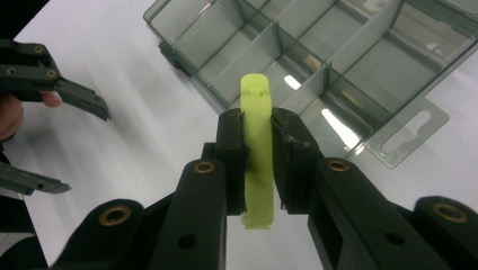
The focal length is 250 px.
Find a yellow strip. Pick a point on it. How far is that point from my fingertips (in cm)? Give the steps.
Where the fingertips would meet: at (258, 149), depth ≈ 11.2 cm
Yellow strip: at (256, 102), depth ≈ 9.5 cm
Forward = object depth − fingertip depth = 9.5 − 11.2 = -1.7 cm
Right of the fingertips ≈ -0.2 cm
Down from the fingertips ≈ -1.9 cm
Total distance = √(forward² + right² + down²) = √((-1.7)² + (-0.2)² + (-1.9)²) = 2.6 cm
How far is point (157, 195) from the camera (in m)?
0.215
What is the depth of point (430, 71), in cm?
16.7
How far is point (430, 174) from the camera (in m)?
0.156
